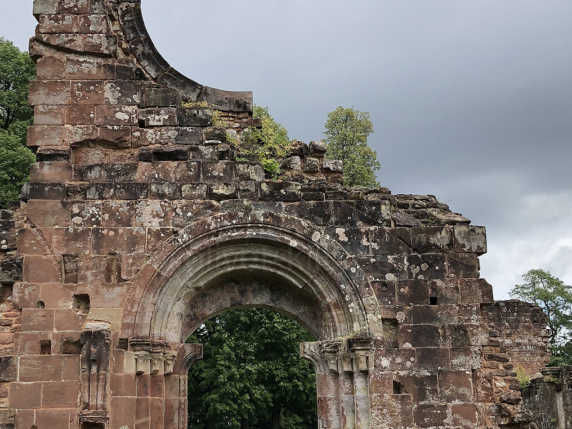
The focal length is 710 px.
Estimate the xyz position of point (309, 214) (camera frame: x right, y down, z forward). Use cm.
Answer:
(29, 0, 886)

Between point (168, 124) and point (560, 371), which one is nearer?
point (168, 124)

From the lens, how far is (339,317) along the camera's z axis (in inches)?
343

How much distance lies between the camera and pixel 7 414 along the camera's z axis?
7905 mm

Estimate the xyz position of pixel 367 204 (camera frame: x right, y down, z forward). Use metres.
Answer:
(1.01, -0.12, 8.98)

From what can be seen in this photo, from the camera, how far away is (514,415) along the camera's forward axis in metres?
8.54

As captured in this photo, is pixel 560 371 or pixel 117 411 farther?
pixel 560 371

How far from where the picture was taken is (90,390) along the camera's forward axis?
26.1 ft

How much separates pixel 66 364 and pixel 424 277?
14.5 feet

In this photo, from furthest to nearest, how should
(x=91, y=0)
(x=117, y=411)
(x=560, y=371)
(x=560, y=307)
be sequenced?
1. (x=560, y=307)
2. (x=560, y=371)
3. (x=91, y=0)
4. (x=117, y=411)

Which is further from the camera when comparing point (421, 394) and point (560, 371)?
point (560, 371)

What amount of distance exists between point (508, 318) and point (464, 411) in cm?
727

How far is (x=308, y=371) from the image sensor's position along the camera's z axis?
98.0 feet

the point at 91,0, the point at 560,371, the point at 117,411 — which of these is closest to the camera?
the point at 117,411

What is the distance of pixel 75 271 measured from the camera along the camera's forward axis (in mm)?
8450

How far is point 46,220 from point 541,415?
13006mm

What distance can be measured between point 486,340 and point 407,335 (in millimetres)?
1001

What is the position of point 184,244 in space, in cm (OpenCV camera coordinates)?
(-124, 37, 855)

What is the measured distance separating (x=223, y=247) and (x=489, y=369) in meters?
3.59

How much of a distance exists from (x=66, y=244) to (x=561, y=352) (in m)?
33.7

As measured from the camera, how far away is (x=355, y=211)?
8931 millimetres

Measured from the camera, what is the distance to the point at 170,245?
855 cm

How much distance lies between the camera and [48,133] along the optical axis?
906cm
